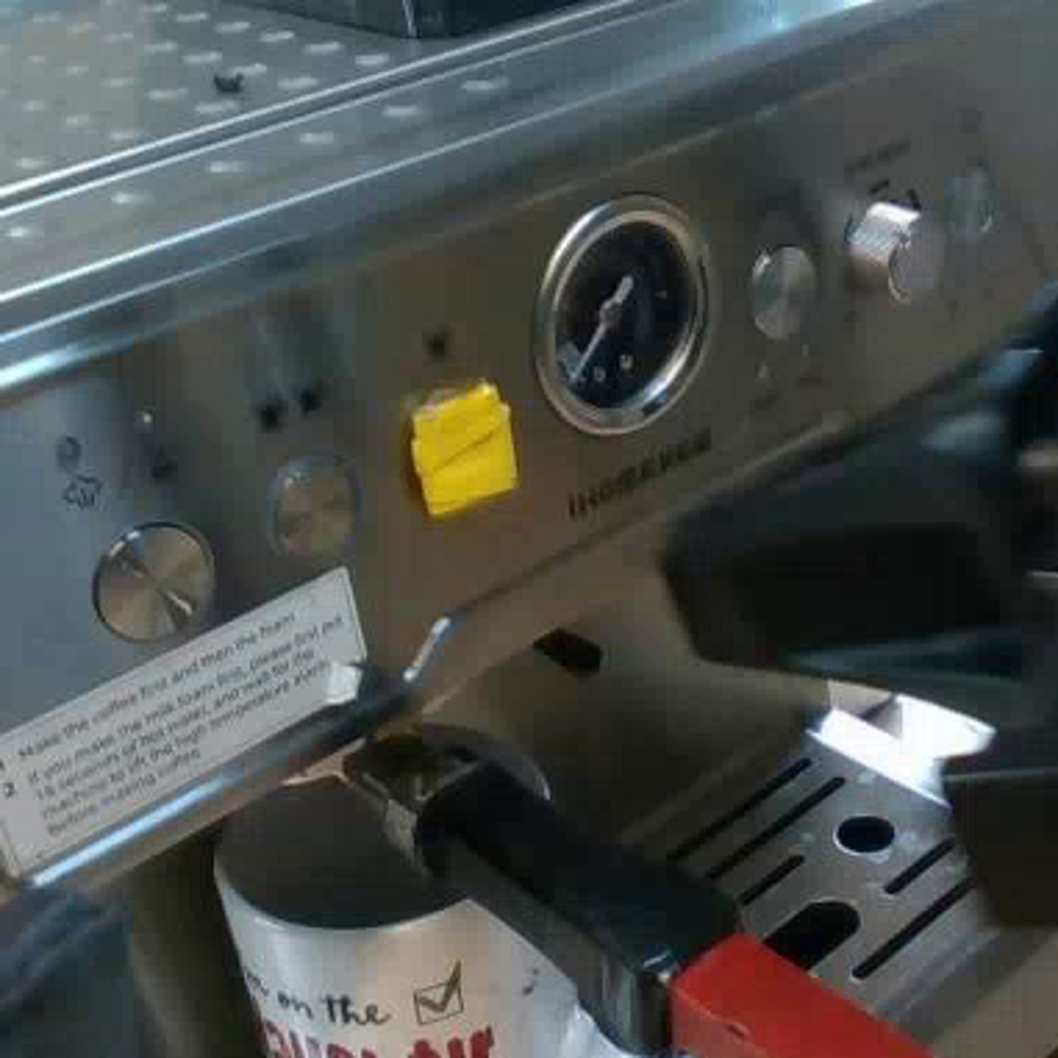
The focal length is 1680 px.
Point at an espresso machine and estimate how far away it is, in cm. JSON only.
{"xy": [242, 348], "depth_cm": 26.3}
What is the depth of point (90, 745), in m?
0.269
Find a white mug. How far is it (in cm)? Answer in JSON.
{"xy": [429, 1042], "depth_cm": 39.5}
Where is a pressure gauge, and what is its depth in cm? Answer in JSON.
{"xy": [626, 279], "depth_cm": 31.7}
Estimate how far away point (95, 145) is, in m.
0.300
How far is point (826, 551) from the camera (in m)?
0.254
